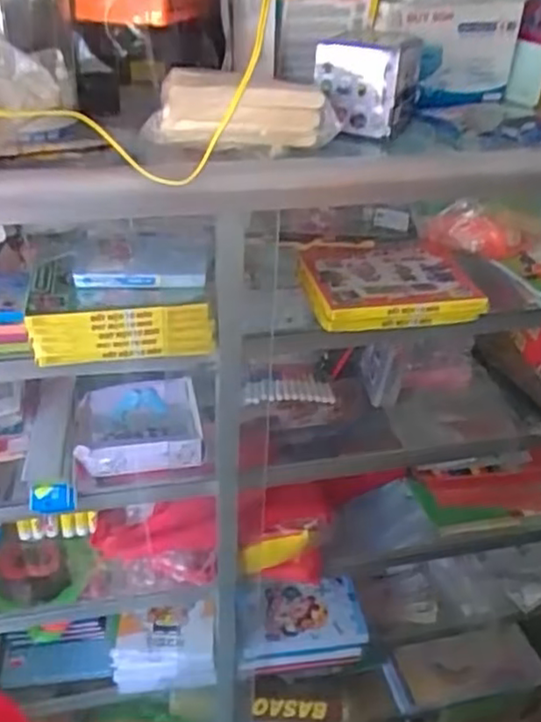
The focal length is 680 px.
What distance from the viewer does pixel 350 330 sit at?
778 millimetres

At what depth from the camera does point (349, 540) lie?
131.3 centimetres

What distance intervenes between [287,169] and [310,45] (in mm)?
196

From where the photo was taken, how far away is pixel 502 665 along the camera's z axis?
131.6 cm

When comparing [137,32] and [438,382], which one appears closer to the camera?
[137,32]

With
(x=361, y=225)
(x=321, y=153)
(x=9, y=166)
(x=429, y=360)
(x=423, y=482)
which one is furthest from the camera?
(x=423, y=482)

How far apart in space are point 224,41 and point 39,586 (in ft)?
2.829

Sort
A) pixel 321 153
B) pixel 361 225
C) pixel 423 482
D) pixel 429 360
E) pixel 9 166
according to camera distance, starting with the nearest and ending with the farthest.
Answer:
pixel 9 166 → pixel 321 153 → pixel 361 225 → pixel 429 360 → pixel 423 482

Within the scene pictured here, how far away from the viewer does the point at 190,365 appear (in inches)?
39.96

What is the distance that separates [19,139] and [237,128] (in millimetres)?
201

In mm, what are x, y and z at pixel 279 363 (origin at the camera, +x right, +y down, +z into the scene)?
(13, 4, 1026)

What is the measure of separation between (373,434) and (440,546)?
20.4cm

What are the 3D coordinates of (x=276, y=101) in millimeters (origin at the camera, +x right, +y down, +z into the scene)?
(6, -241, 619)

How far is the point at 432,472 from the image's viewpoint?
1134 millimetres

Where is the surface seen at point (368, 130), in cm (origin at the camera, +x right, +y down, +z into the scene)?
(10.3, -24.2, 70.4)

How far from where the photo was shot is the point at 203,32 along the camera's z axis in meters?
0.647

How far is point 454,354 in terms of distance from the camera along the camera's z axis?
102.5 centimetres

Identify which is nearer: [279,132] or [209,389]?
[279,132]

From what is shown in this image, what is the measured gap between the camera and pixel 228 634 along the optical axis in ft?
3.539

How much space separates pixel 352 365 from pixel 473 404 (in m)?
0.285

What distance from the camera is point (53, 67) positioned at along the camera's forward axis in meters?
0.573

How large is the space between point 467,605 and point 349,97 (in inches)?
35.91

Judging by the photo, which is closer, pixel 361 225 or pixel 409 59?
pixel 409 59
